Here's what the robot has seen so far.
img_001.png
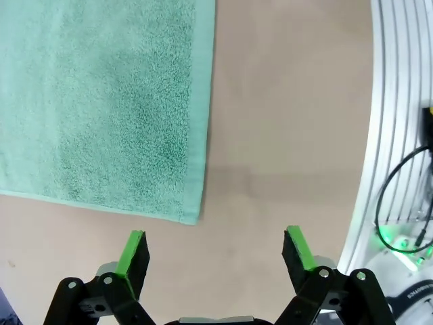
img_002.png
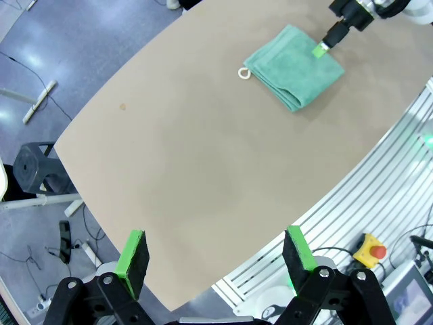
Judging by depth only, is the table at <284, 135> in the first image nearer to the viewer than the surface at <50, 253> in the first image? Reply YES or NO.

YES

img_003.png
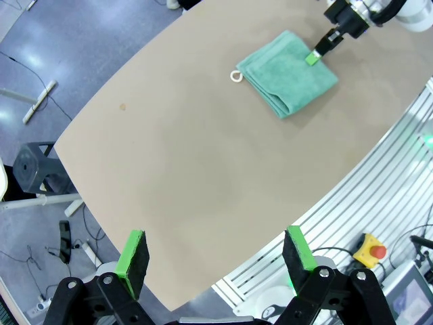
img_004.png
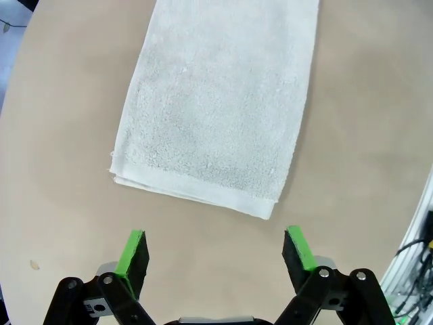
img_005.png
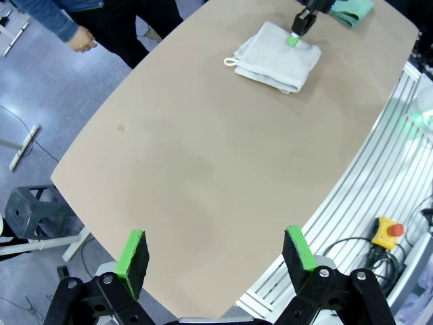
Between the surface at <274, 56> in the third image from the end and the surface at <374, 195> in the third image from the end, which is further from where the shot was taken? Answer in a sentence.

Comparing how far the surface at <374, 195> in the third image from the end and the surface at <274, 56> in the third image from the end are from the camera, the farther is the surface at <374, 195> in the third image from the end.

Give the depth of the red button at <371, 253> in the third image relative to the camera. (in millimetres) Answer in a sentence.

In camera coordinates, the red button at <371, 253> in the third image has a depth of 552 mm.

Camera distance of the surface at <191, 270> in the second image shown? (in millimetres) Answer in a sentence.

The z-distance from the camera to the surface at <191, 270> in the second image shown is 564 mm.

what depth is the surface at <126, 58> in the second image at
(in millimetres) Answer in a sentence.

The surface at <126, 58> in the second image lies at roughly 1594 mm from the camera.

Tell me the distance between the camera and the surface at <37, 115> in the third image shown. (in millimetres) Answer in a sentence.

The camera sees the surface at <37, 115> in the third image shown at a depth of 1736 mm.

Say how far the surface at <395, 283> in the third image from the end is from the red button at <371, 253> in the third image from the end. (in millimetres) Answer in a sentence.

The Euclidean distance from the surface at <395, 283> in the third image from the end to the red button at <371, 253> in the third image from the end measures 167 mm.

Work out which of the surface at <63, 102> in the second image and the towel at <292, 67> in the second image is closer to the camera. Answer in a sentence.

For the surface at <63, 102> in the second image versus the towel at <292, 67> in the second image, closer to the camera is the towel at <292, 67> in the second image.

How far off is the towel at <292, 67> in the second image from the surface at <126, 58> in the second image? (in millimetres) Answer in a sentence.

The surface at <126, 58> in the second image and the towel at <292, 67> in the second image are 1452 mm apart.

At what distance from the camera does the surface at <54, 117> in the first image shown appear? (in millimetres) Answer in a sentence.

Along the camera's viewing axis, the surface at <54, 117> in the first image shown is 217 mm out.

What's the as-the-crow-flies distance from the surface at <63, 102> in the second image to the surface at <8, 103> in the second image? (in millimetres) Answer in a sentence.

The vector from the surface at <63, 102> in the second image to the surface at <8, 103> in the second image has a length of 948 mm.

